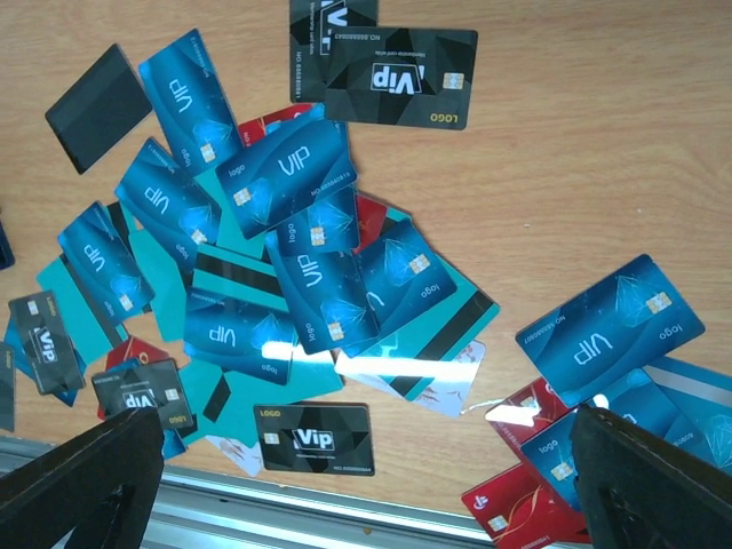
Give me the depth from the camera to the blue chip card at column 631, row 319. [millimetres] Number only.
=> 249
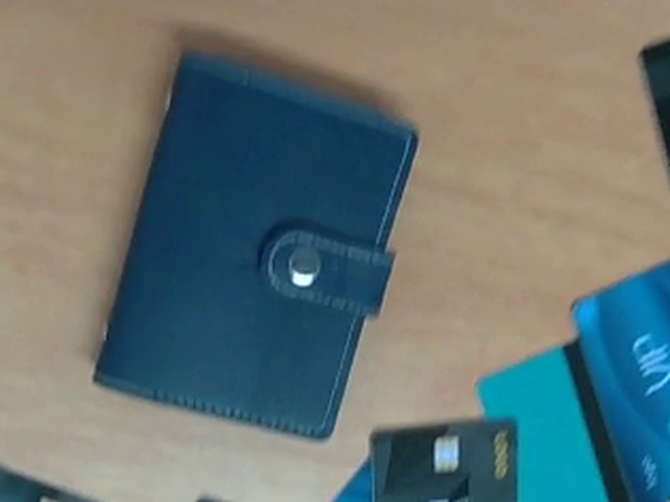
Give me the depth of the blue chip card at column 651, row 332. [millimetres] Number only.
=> 302
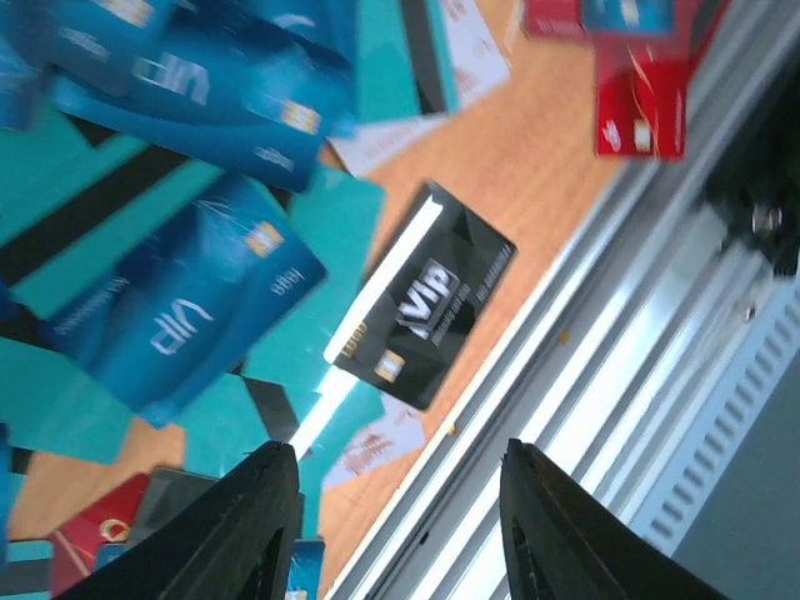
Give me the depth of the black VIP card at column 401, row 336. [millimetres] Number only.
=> 205
